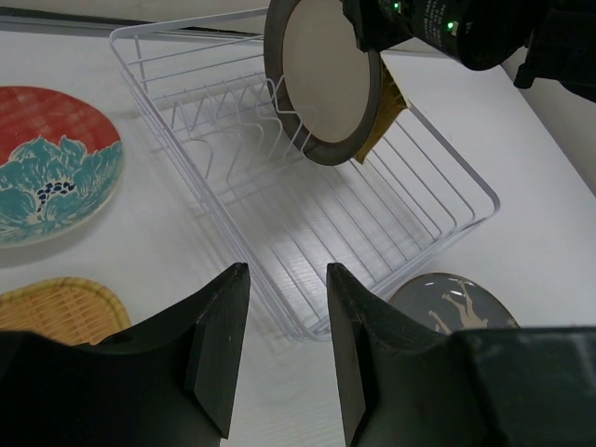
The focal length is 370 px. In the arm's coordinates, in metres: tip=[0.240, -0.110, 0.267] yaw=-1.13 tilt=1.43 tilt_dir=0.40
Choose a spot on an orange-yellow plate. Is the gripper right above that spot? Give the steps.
Orange-yellow plate: at (56, 303)
Where the gripper would land: (227, 373)
Error right in the image ~ -0.167 m
Error up in the image ~ 0.053 m
Image right, in the arm's axes = (cos(yaw), sin(yaw)) = (cos(-1.13), sin(-1.13)) = (0.427, -0.904)
Image up, in the arm's axes = (-sin(yaw), cos(yaw)) = (0.904, 0.427)
Move = error right * image right + error up * image up = -0.167 * (0.427, -0.904) + 0.053 * (0.904, 0.427) = (-0.023, 0.174) m
Target = tip + move = (0.240, -0.110) + (-0.023, 0.174) = (0.217, 0.064) m
Length of the move = sqrt((-0.023)**2 + 0.174**2) = 0.176 m
Lined up (within 0.02 m)? 0.176 >= 0.02, so no
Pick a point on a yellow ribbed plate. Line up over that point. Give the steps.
Yellow ribbed plate: at (386, 112)
Where the gripper would land: (227, 373)
Error right in the image ~ 0.146 m
Error up in the image ~ 0.270 m
Image right, in the arm's axes = (cos(yaw), sin(yaw)) = (cos(-1.13), sin(-1.13)) = (0.427, -0.904)
Image up, in the arm's axes = (-sin(yaw), cos(yaw)) = (0.904, 0.427)
Move = error right * image right + error up * image up = 0.146 * (0.427, -0.904) + 0.270 * (0.904, 0.427) = (0.306, -0.017) m
Target = tip + move = (0.240, -0.110) + (0.306, -0.017) = (0.546, -0.127) m
Length of the move = sqrt(0.306**2 + (-0.017)**2) = 0.306 m
Lined up to begin with (within 0.02 m)? 0.306 >= 0.02, so no
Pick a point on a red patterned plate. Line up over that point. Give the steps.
Red patterned plate: at (47, 168)
Where the gripper would land: (227, 373)
Error right in the image ~ -0.222 m
Error up in the image ~ 0.207 m
Image right, in the arm's axes = (cos(yaw), sin(yaw)) = (cos(-1.13), sin(-1.13)) = (0.427, -0.904)
Image up, in the arm's axes = (-sin(yaw), cos(yaw)) = (0.904, 0.427)
Move = error right * image right + error up * image up = -0.222 * (0.427, -0.904) + 0.207 * (0.904, 0.427) = (0.092, 0.289) m
Target = tip + move = (0.240, -0.110) + (0.092, 0.289) = (0.332, 0.179) m
Length of the move = sqrt(0.092**2 + 0.289**2) = 0.303 m
Lined up to begin with (within 0.02 m)? 0.303 >= 0.02, so no
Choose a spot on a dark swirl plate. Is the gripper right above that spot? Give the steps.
Dark swirl plate: at (447, 303)
Where the gripper would land: (227, 373)
Error right in the image ~ 0.272 m
Error up in the image ~ 0.093 m
Image right, in the arm's axes = (cos(yaw), sin(yaw)) = (cos(-1.13), sin(-1.13)) = (0.427, -0.904)
Image up, in the arm's axes = (-sin(yaw), cos(yaw)) = (0.904, 0.427)
Move = error right * image right + error up * image up = 0.272 * (0.427, -0.904) + 0.093 * (0.904, 0.427) = (0.200, -0.206) m
Target = tip + move = (0.240, -0.110) + (0.200, -0.206) = (0.440, -0.316) m
Length of the move = sqrt(0.200**2 + (-0.206)**2) = 0.287 m
Lined up (within 0.02 m)? 0.287 >= 0.02, so no
